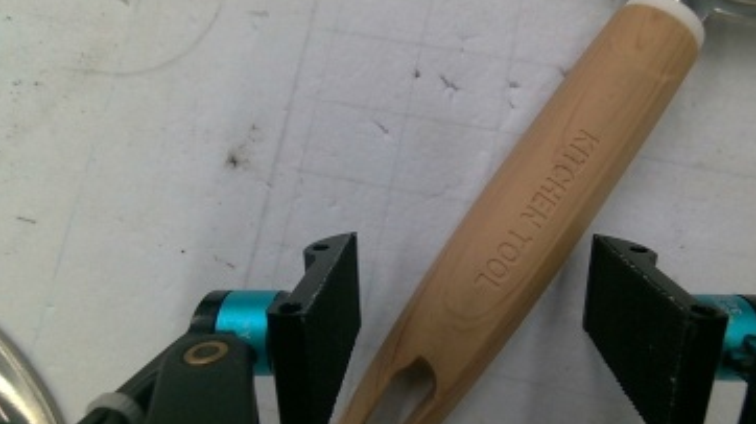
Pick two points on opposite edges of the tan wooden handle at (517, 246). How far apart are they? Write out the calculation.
Actual size ~ 2.2 cm
Endpoints: (468, 212), (554, 272)
Size in the image = sqrt((554 - 468)**2 + (272 - 212)**2) = 105 px
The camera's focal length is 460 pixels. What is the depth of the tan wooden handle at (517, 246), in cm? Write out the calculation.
Depth = focal length * actual size / size in the image = 460 * 2.2 / 105 = 9.6 cm
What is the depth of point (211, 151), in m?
0.118
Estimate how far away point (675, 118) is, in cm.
11.3
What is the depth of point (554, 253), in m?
0.096
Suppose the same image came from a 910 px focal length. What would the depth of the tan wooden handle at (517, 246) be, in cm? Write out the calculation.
Depth = focal length * actual size / size in the image = 910 * 2.2 / 105 = 19.1 cm
